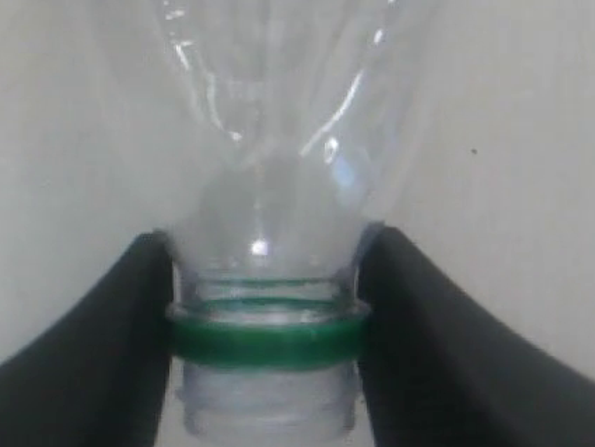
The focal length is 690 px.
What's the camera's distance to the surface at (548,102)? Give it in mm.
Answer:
147
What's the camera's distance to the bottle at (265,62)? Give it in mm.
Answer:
136
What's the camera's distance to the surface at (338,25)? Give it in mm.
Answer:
138
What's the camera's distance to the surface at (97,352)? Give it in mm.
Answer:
85
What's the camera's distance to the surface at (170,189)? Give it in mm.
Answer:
139
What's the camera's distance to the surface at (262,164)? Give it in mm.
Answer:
134
